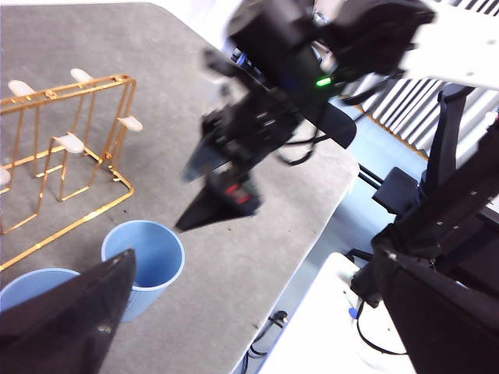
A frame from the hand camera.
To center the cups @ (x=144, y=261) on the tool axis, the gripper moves 133 millimetres left and 161 millimetres down.
